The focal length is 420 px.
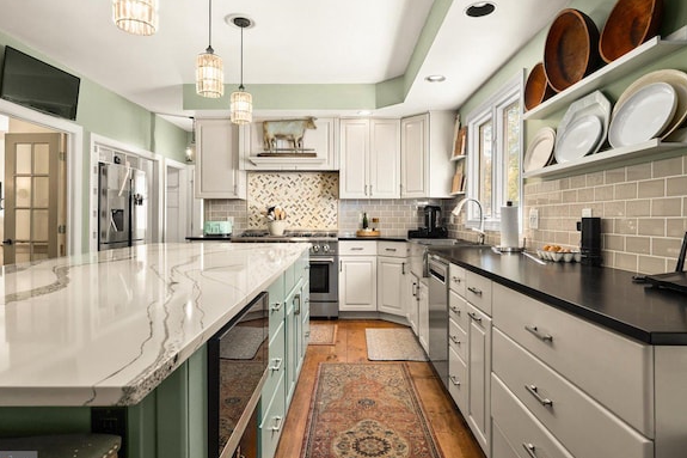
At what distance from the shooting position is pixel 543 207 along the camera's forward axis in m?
2.58

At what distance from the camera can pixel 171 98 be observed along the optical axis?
496 centimetres

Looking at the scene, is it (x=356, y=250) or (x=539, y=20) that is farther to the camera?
(x=356, y=250)

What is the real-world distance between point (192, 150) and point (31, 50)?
308 cm

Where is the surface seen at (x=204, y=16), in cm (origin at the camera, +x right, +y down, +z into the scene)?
(-101, -155, 302)

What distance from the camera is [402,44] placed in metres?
3.52

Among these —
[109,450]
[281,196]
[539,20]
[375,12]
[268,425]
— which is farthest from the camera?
[281,196]

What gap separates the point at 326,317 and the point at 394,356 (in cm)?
143

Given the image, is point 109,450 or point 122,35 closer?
point 109,450

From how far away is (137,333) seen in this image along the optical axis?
789 millimetres

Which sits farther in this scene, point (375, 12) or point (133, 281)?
point (375, 12)

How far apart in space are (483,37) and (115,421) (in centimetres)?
284

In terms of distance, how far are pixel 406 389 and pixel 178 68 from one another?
11.6ft

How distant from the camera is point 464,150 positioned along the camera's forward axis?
420 centimetres

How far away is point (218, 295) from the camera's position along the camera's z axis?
3.86 feet

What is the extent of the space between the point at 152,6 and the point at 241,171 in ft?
11.2

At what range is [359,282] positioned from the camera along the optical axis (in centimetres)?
471

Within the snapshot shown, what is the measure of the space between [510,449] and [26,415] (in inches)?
60.6

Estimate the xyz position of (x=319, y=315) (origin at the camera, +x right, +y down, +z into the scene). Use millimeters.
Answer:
(-267, 955, 4677)

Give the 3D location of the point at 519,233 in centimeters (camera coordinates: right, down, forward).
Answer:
(115, 3, 278)

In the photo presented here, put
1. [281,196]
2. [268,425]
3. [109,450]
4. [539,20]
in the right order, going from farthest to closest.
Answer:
[281,196]
[539,20]
[268,425]
[109,450]

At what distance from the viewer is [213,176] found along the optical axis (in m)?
4.95

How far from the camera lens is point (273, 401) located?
1.78m
